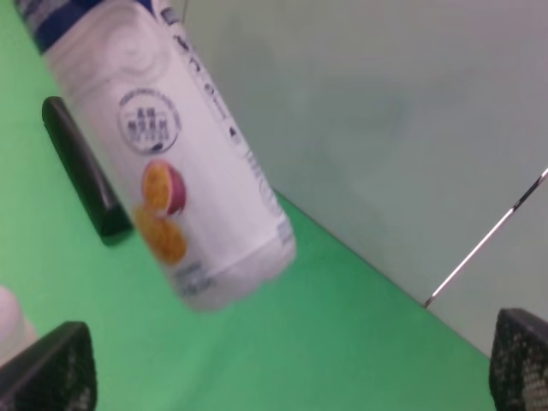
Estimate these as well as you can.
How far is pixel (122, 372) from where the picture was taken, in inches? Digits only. 16.8
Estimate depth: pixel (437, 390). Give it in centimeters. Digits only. 51.7
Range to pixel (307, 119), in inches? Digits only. 22.8
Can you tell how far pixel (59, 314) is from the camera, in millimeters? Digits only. 441
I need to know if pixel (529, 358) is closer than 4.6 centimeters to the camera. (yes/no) No.
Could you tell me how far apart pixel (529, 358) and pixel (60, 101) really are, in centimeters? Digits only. 58.9
